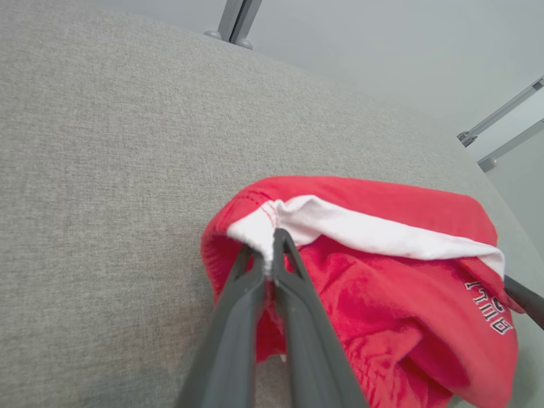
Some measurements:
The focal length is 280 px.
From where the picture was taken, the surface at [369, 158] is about 0.30 m away.
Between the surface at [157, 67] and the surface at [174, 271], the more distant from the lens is the surface at [157, 67].
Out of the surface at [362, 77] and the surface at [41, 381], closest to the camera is the surface at [41, 381].
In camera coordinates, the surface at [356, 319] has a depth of 0.13 m.
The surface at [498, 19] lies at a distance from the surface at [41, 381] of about 0.99 m.
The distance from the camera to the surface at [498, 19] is 0.65 m.
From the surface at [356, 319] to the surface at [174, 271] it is 0.09 m.
